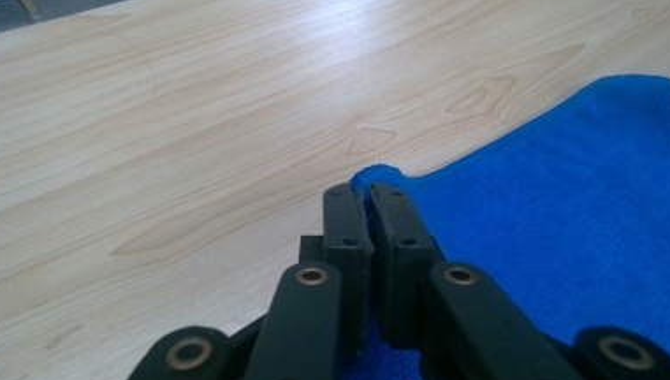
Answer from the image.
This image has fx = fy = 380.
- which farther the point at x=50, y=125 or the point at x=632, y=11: The point at x=632, y=11
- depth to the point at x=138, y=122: 20.9 centimetres
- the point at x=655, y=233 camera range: 19.1 centimetres
